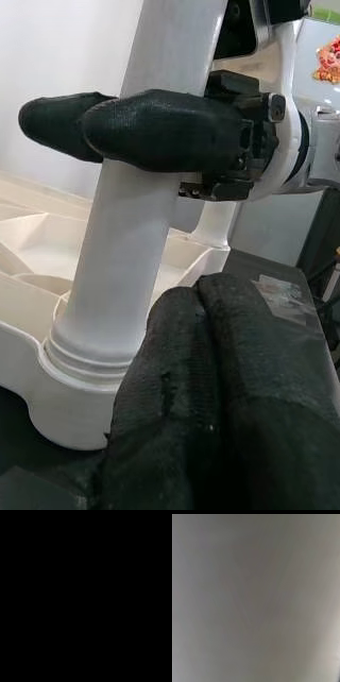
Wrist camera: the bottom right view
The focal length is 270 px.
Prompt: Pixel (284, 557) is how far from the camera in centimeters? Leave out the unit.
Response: 4.8

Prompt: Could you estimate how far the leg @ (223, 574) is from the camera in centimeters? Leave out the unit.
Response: 4.6

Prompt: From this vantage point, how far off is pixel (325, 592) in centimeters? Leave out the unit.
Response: 5.4

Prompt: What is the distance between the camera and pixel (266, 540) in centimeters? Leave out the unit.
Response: 4.5

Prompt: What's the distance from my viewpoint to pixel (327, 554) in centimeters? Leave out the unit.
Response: 5.0

